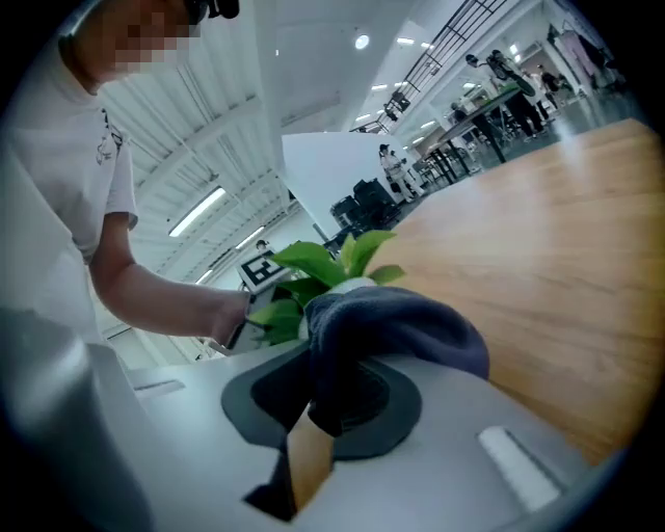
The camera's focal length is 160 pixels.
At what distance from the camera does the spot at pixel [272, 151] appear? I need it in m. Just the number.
2.36
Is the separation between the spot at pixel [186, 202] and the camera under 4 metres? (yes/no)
Yes.
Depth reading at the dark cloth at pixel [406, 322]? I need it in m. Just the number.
0.08
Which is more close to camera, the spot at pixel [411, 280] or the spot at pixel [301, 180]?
spot at pixel [411, 280]
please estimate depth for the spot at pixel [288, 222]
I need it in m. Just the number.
5.10
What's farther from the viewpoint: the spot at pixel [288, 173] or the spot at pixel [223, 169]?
spot at pixel [288, 173]
